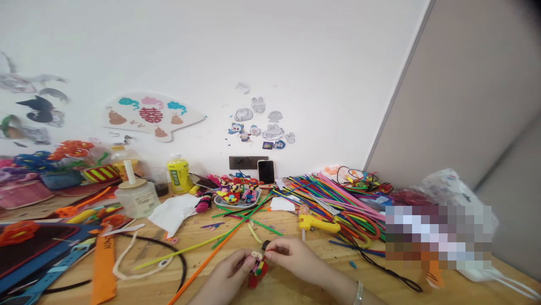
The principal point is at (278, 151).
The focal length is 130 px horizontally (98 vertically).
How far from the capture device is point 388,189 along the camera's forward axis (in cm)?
54.8

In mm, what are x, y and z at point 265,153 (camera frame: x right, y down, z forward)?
(-57, 9, 603)

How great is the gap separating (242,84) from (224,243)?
634 millimetres

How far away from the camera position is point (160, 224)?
0.351 metres

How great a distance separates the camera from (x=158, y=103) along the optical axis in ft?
1.513

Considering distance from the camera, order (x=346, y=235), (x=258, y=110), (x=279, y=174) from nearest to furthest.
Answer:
(x=346, y=235)
(x=258, y=110)
(x=279, y=174)

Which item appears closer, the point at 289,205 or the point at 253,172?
the point at 289,205

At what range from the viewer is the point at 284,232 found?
36.9 cm

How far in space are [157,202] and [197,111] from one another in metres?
0.422

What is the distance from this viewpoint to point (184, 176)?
508mm

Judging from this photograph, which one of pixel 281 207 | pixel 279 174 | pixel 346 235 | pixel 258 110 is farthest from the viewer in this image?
pixel 279 174

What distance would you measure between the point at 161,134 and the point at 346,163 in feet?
2.759

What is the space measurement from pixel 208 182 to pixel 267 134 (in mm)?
345

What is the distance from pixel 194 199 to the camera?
472 mm

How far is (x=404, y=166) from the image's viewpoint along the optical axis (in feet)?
2.098

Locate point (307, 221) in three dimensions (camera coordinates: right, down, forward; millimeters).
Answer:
(82, 260, 379)

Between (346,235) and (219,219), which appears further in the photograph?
(219,219)

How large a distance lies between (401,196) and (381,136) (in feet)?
1.167

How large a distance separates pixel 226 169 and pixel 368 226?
1.870ft

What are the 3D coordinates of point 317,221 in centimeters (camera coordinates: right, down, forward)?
(10.8, 25.9, 37.6)

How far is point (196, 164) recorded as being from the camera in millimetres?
582

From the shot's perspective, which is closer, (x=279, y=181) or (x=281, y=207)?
(x=281, y=207)

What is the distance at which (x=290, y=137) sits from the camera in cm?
59.0
